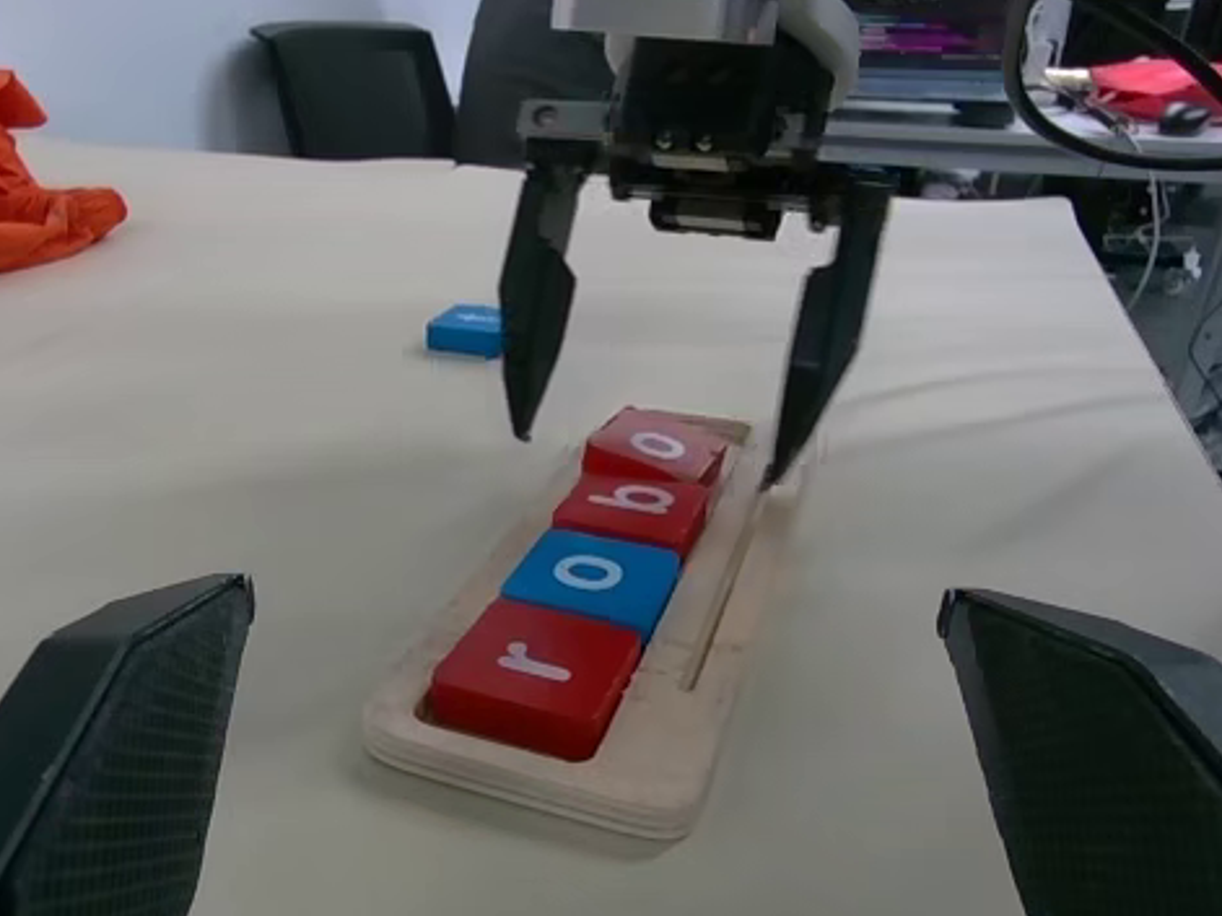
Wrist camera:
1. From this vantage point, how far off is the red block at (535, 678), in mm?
Around 174 millimetres
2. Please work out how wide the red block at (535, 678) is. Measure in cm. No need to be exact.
Around 3 centimetres
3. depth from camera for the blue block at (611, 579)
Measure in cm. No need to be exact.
Around 20 centimetres
